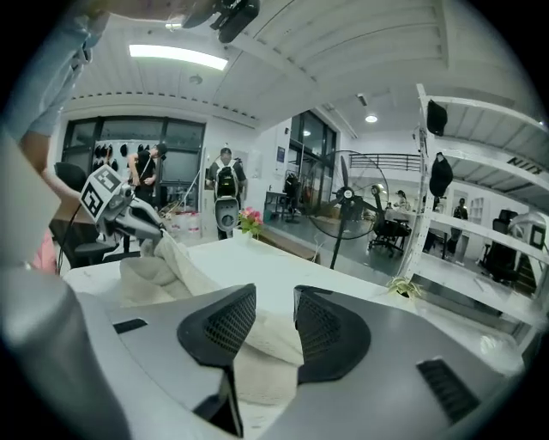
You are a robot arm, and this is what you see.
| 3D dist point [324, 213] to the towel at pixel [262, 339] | 3.7 ft |
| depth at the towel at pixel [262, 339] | 0.5 ft |
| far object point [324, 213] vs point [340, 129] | point [340, 129] |
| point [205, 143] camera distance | 7.7 ft |
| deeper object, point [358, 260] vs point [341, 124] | point [341, 124] |
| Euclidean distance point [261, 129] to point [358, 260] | 11.5 ft |
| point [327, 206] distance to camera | 3.6 ft |
